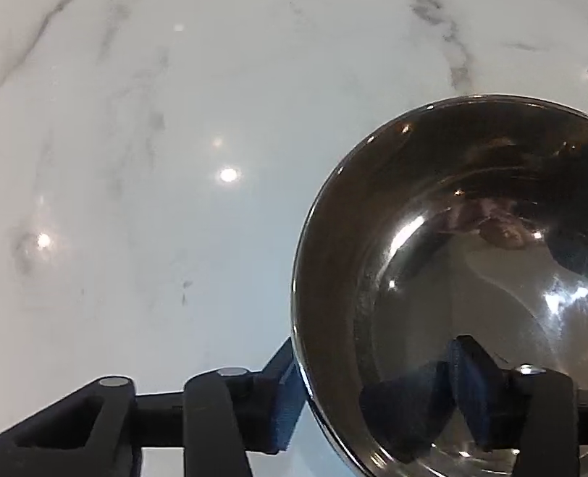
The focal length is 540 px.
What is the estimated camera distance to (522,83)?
248mm

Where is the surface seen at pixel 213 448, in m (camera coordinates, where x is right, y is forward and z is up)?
(-0.013, 0.077, -0.031)

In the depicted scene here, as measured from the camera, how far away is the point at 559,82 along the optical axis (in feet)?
0.815

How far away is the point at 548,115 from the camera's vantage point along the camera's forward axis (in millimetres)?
144

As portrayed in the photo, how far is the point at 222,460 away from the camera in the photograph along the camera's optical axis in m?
0.074

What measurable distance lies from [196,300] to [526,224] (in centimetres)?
12.0

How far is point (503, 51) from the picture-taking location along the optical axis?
0.258 m

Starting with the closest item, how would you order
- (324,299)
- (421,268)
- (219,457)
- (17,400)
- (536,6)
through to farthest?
1. (219,457)
2. (324,299)
3. (421,268)
4. (17,400)
5. (536,6)

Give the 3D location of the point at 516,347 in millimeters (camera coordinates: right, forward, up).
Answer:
(68, 155, -35)

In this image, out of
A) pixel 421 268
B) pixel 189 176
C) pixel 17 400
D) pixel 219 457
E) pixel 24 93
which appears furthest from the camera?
pixel 24 93

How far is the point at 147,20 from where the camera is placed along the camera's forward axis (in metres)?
0.271

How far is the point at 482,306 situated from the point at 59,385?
153mm

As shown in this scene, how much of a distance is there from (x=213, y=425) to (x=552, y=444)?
5.3 centimetres

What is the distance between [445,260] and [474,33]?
164 mm

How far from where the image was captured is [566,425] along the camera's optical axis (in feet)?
0.248

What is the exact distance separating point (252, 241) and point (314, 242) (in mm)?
79

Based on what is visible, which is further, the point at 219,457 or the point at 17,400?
the point at 17,400

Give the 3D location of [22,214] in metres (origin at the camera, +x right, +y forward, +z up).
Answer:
(-0.121, 0.217, 0.009)

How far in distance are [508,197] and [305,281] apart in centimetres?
7.5

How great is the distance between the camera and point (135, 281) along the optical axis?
20.3cm

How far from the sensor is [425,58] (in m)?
0.254

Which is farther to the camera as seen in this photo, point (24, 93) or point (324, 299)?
point (24, 93)

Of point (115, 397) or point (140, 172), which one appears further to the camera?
point (140, 172)
